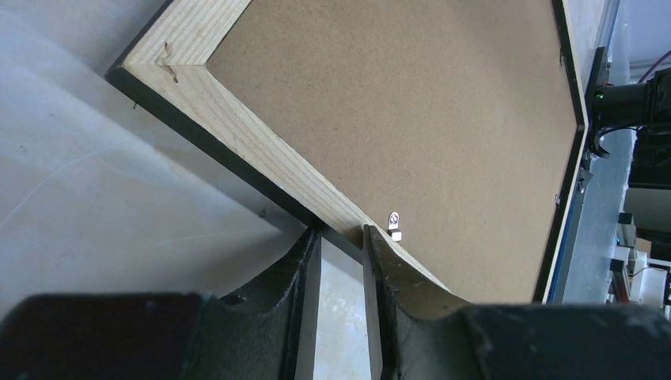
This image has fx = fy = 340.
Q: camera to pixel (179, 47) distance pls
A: 9.1 centimeters
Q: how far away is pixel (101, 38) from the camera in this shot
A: 9.5 centimeters
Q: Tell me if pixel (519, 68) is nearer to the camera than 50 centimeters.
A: yes
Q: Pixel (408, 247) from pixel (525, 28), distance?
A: 23.6 centimeters
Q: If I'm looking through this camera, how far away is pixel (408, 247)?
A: 19.4 centimeters
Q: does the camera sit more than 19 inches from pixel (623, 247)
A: yes
